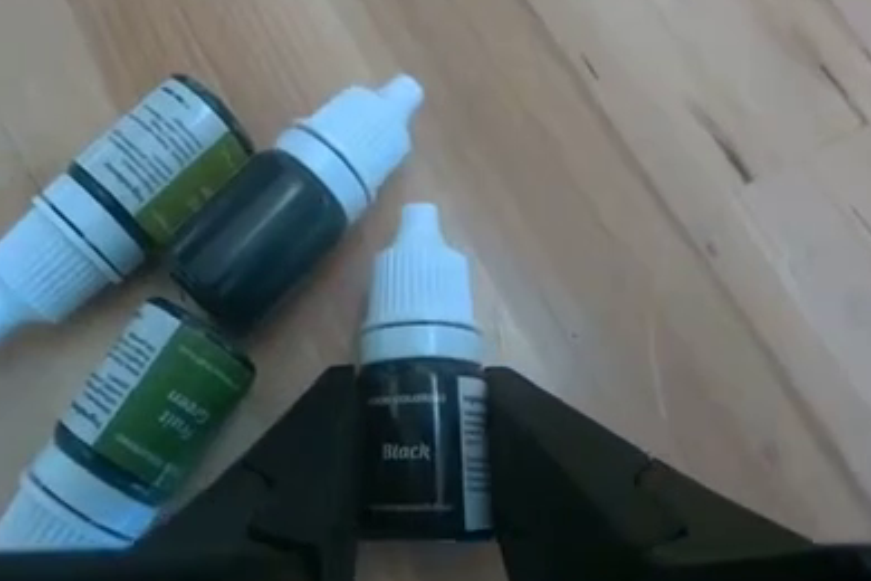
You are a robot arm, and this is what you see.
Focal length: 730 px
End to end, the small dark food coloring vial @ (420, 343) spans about 5 cm.
